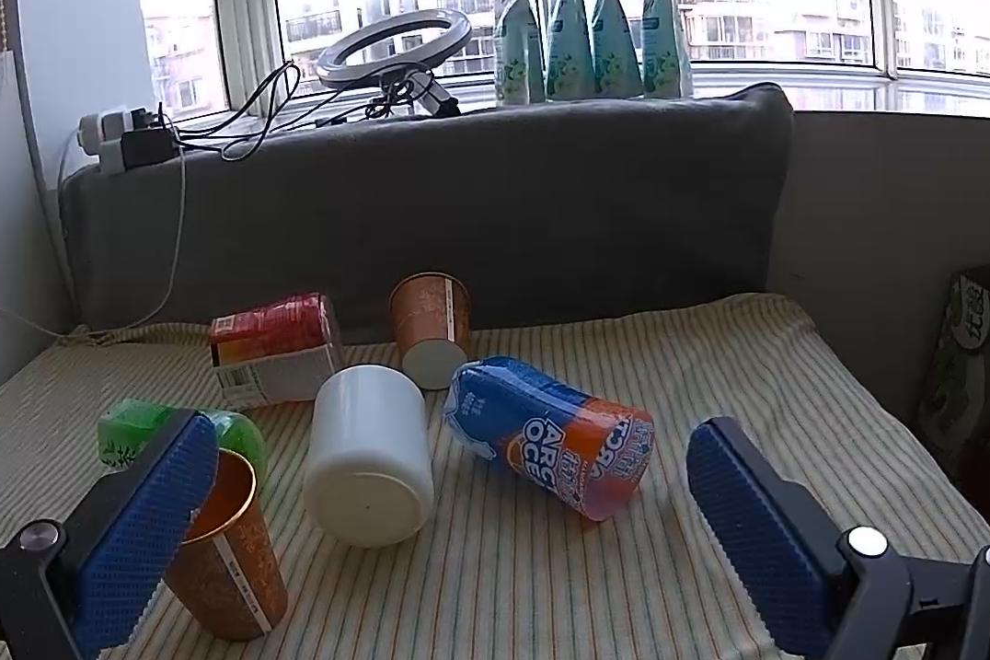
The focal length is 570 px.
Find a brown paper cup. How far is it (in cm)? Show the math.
Location: (426, 304)
Edges: (394, 331), (469, 330)
Size in the image = √((469 − 394)² + (331 − 330)²) = 75 px
Real size ≈ 5.8 cm
Distance from the camera = focal length × real size ÷ size in the image = 570 × 5.8 ÷ 75 = 44.1 cm
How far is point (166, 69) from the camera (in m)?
1.013
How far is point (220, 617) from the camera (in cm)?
21.2
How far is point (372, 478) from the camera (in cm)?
26.4
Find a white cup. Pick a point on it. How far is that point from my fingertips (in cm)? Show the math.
Where the fingertips would meet: pixel (453, 415), depth ≈ 12.9 cm
White cup: pixel (364, 474), depth ≈ 26.4 cm
Ahead = object depth − fingertip depth = 26.4 − 12.9 = 13.5 cm
Right of the fingertips ≈ -4.2 cm
Down from the fingertips ≈ 7.0 cm
Straight-line distance = √(ahead² + right² + down²) = √(13.5² + (-4.2)² + 7.0²) = 15.8 cm
